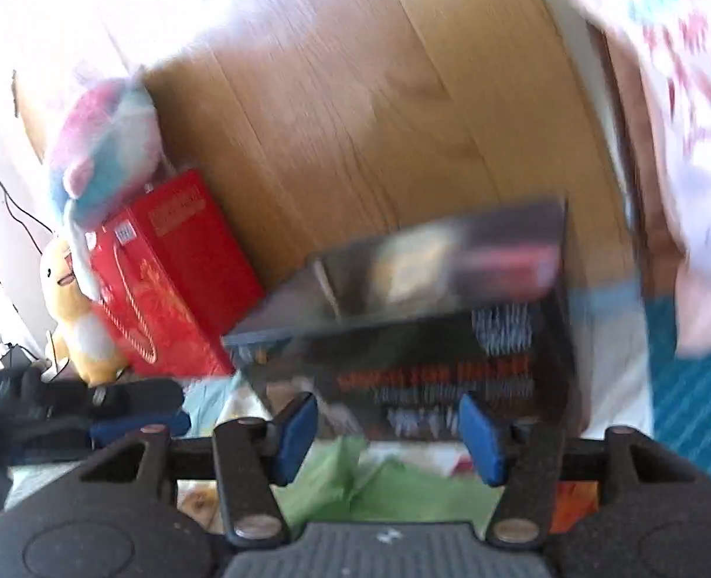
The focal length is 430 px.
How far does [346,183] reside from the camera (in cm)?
37.0

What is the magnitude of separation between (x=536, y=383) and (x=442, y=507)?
0.222 feet

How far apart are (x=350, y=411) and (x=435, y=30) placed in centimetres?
24.8

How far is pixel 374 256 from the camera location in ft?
0.94

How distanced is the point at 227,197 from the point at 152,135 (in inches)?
4.07

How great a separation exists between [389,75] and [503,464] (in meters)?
0.28

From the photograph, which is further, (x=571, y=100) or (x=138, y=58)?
(x=138, y=58)

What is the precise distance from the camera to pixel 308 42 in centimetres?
29.9

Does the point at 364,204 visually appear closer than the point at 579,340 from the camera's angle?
No

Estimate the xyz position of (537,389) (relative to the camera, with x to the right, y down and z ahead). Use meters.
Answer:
(0.079, 0.044, 0.177)

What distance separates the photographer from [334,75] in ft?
1.01

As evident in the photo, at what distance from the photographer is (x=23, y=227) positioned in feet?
2.21

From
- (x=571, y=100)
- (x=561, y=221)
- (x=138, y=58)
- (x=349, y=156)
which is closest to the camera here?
(x=561, y=221)

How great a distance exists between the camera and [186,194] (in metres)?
0.41

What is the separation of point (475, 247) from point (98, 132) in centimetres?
33.8

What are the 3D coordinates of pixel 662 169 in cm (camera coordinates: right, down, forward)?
(16.2, -6.5, 18.5)

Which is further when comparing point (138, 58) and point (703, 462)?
point (138, 58)

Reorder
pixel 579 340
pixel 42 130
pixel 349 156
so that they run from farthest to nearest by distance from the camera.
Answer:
pixel 42 130 → pixel 349 156 → pixel 579 340

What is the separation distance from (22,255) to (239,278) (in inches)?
23.13

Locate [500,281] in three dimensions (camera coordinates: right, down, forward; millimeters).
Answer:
(61, -3, 177)

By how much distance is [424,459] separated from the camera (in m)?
0.21

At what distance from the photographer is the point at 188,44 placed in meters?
0.35

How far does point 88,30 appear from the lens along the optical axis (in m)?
0.39
